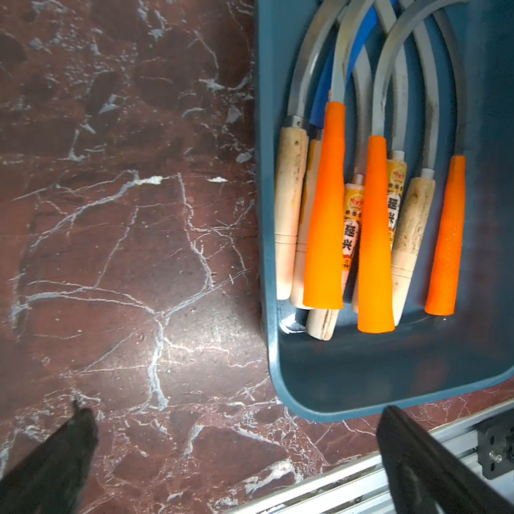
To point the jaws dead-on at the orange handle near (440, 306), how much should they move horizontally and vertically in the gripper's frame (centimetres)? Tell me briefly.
Shift 19.8 cm to the right and 8.0 cm down.
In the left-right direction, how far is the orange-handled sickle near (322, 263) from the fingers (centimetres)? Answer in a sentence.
In the left-right direction, the orange-handled sickle near (322, 263) is displaced from the claw by 6.1 cm to the right.
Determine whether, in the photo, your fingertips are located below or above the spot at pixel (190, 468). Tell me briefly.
In the photo, the fingertips are above the spot at pixel (190, 468).
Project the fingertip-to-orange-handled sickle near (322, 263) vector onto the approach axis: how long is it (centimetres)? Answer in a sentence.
Along the tool axis, the orange-handled sickle near (322, 263) sits beyond the tool tip by 12.1 cm.
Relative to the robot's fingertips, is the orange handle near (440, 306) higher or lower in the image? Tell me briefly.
In the image, the orange handle near (440, 306) appears higher than the robot's fingertips.
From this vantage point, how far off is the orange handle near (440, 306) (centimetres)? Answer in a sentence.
Relative to the camera, the orange handle near (440, 306) sits at a depth of 28.2 cm.
